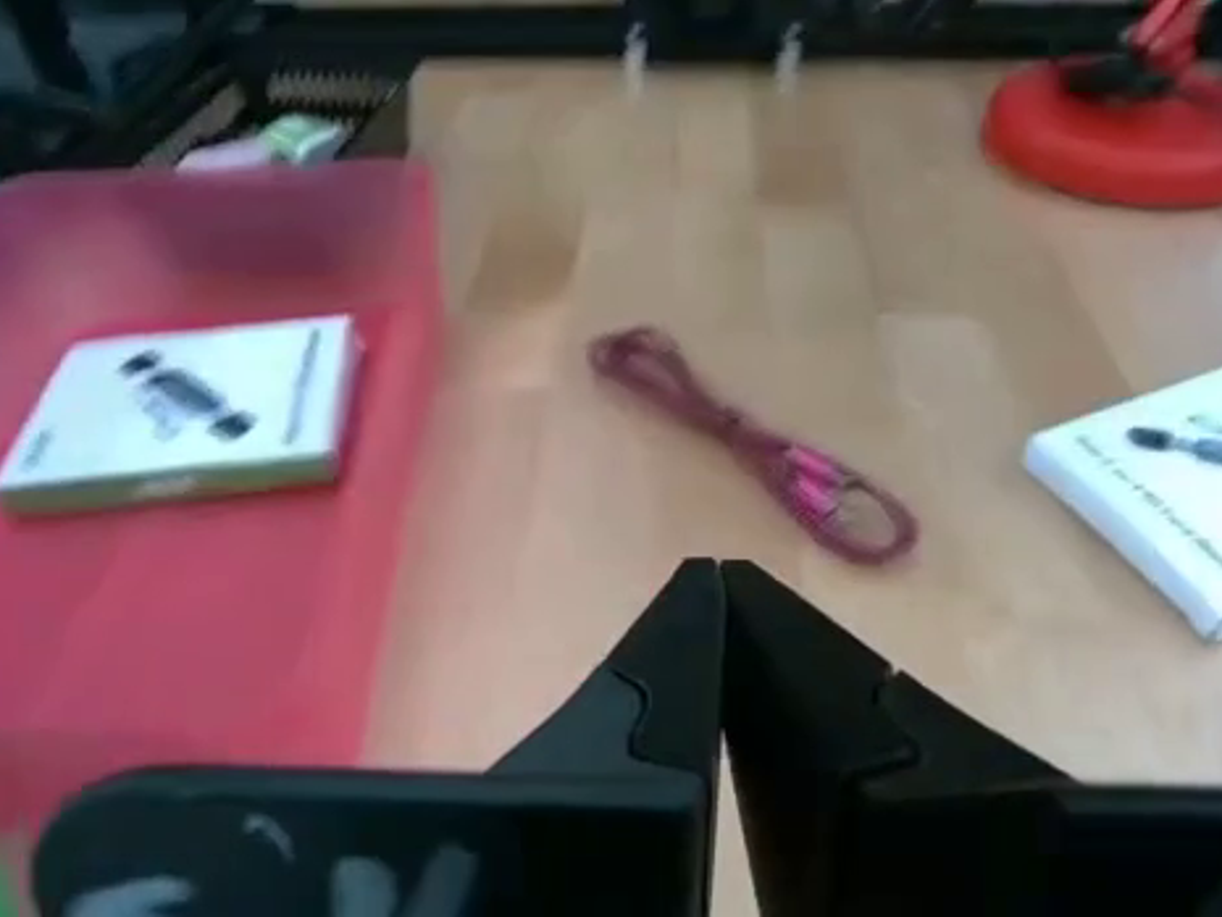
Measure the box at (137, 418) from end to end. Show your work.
Real size: about 12.2 cm
Opposite edges: (21, 431), (350, 396)
Size in the image = sqrt((350 - 21)^2 + (431 - 396)^2) = 331 px
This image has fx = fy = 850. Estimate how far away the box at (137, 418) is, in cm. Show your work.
Depth = focal length * real size / size in the image = 850 * 12.2 / 331 = 31.3 cm
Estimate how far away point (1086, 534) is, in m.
0.292
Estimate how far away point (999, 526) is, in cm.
29.5
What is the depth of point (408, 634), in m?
0.269
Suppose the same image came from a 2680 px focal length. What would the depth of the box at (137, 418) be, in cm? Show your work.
Depth = focal length * real size / size in the image = 2680 * 12.2 / 331 = 98.8 cm
